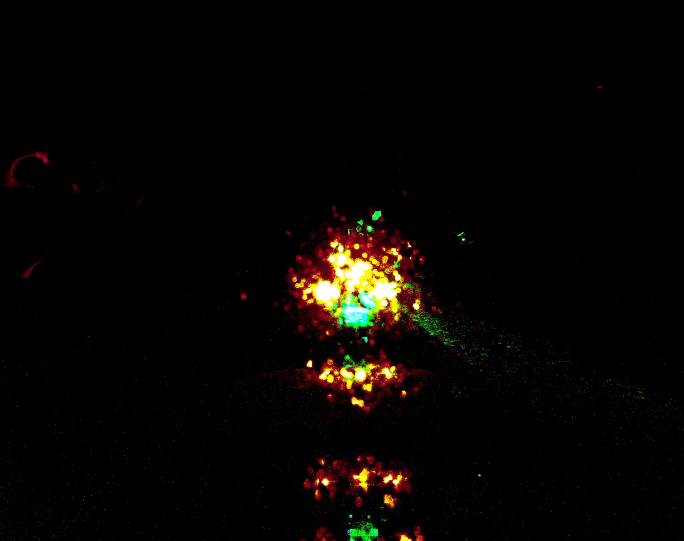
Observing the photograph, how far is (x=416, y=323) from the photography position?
21.6 feet

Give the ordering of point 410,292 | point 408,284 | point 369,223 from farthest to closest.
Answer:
point 369,223, point 408,284, point 410,292

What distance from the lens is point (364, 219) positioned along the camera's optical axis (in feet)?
170

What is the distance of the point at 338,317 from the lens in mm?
5789

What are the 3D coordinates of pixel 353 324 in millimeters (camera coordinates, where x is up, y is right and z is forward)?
(-1229, 150, 5783)

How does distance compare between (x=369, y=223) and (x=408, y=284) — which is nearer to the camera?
(x=408, y=284)

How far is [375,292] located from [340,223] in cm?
4670

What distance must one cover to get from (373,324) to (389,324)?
13.5 inches

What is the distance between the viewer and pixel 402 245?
27431mm

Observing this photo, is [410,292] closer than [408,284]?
Yes

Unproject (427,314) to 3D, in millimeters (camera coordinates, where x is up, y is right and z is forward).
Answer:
(-1320, 2369, 7510)

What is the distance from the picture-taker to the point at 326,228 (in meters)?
51.9

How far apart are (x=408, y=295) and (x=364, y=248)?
126 feet

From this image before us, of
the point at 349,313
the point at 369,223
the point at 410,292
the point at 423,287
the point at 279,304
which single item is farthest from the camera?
the point at 369,223

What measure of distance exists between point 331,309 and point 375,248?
44.7 metres

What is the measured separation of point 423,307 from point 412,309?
503 mm

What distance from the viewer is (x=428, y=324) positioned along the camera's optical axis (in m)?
6.29

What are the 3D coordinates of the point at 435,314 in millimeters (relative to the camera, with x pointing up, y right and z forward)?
(-1306, 2562, 7406)

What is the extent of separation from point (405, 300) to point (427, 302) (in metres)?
0.98

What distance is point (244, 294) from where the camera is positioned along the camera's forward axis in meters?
15.1

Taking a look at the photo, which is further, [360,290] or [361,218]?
[361,218]

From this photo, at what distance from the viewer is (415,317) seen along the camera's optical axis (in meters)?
7.07

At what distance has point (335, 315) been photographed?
578cm
